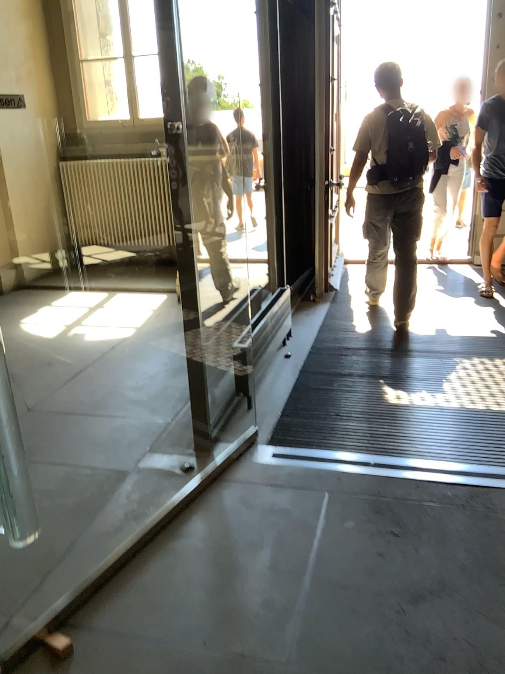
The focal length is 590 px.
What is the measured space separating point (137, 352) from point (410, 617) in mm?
2703

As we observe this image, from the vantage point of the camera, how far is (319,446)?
2807 millimetres

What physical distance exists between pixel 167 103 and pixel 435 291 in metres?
3.29

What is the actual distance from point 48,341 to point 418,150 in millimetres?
2877

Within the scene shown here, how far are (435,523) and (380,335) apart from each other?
2.05m

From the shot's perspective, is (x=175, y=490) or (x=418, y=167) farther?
(x=418, y=167)

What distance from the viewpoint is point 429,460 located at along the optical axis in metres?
2.64

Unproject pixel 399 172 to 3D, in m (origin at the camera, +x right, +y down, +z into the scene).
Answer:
(0.98, -1.10, 3.96)

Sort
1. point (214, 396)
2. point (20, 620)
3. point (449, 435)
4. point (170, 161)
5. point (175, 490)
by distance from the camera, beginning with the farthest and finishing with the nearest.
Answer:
point (214, 396), point (449, 435), point (175, 490), point (170, 161), point (20, 620)

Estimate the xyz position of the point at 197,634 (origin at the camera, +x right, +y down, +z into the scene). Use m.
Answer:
(-0.16, 0.88, 1.77)

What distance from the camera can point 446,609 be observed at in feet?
5.99

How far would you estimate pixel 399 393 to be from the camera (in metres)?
3.29

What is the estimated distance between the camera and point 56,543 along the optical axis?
7.24 ft

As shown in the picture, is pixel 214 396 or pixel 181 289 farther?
pixel 214 396

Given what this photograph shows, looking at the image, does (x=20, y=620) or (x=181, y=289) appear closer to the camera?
(x=20, y=620)

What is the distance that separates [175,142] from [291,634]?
178 centimetres

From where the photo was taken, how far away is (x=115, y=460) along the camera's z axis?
2.78m

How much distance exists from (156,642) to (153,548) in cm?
42

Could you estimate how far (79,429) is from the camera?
10.1 feet

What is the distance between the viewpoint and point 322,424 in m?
3.01

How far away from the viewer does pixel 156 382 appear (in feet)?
11.8

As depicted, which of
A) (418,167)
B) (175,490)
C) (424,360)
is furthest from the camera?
(418,167)

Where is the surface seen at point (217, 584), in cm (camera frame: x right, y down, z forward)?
(-12, 82, 196)
